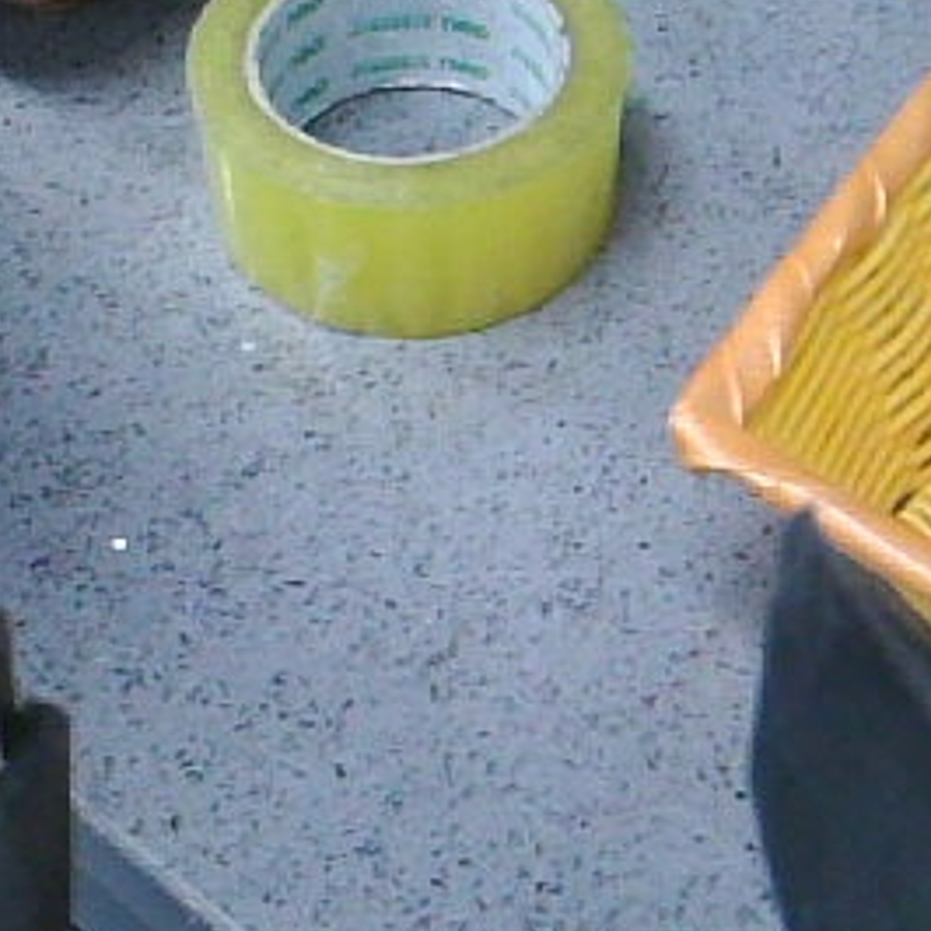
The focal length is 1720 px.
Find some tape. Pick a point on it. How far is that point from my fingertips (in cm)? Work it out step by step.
Where the fingertips would meet: at (407, 716), depth ≈ 11.7 cm
Tape: at (386, 246), depth ≈ 40.7 cm
Forward = object depth - fingertip depth = 40.7 - 11.7 = 29.0 cm
Right of the fingertips ≈ 0.3 cm
Down from the fingertips ≈ -3.1 cm
Total distance = √(forward² + right² + down²) = √(29.0² + 0.3² + (-3.1)²) = 29.2 cm
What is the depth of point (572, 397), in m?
0.418
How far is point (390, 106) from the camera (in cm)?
49.2
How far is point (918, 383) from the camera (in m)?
0.375
